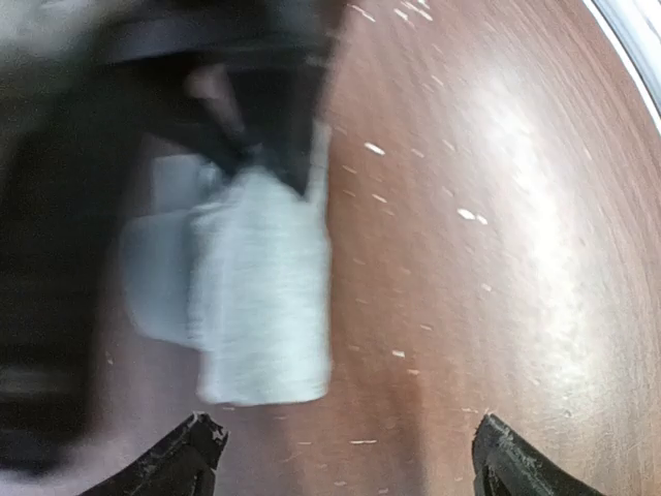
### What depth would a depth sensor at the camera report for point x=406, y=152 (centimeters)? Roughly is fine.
It's about 15 cm away.

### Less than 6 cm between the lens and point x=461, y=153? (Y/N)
N

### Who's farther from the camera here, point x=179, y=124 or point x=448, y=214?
Point x=448, y=214 is the farther one.

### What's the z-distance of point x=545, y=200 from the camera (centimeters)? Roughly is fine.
Maybe 14 cm.

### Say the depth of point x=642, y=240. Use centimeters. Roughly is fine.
About 12 cm.

